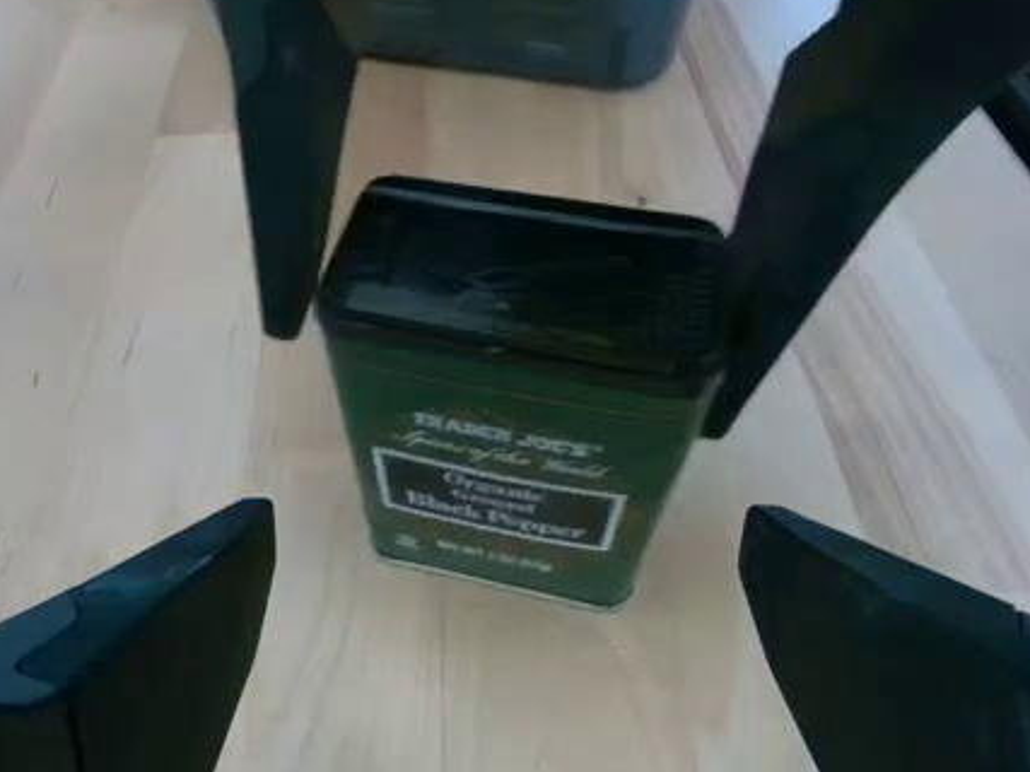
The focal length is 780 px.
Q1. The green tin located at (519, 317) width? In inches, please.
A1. 2.1 inches.

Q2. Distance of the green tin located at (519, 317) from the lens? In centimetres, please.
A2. 10.8 centimetres.

